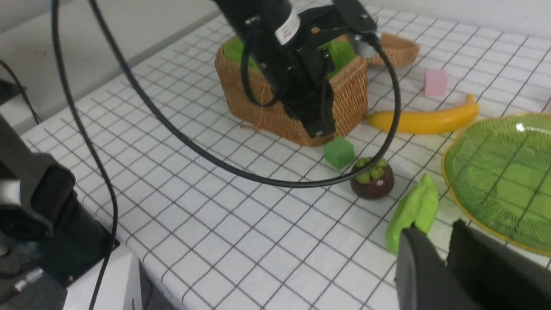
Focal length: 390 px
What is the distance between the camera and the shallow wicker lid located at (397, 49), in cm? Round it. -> 69 cm
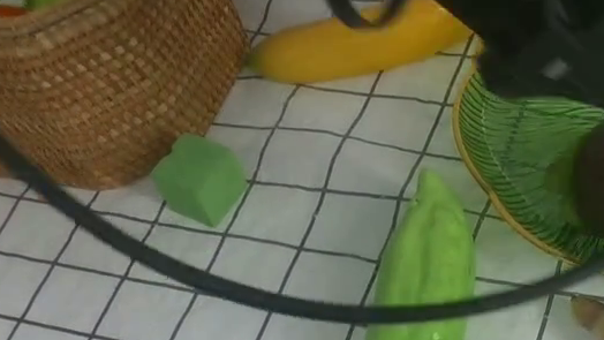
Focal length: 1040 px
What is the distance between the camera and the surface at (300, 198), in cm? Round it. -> 60 cm
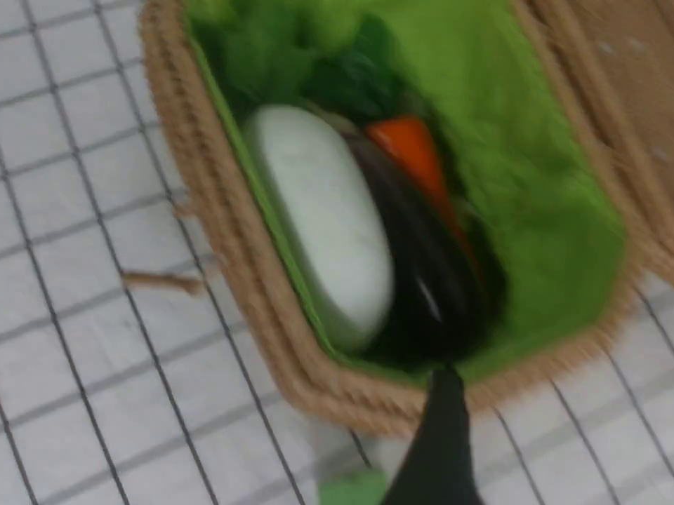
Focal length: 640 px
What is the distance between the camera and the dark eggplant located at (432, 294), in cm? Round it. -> 31 cm
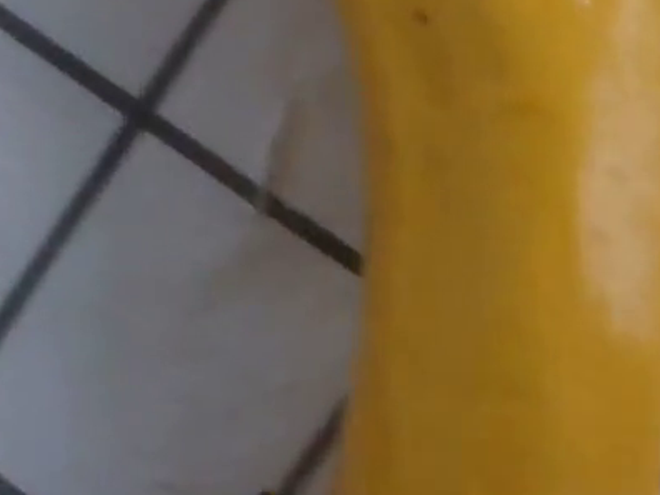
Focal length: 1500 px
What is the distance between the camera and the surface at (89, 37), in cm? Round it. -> 18 cm
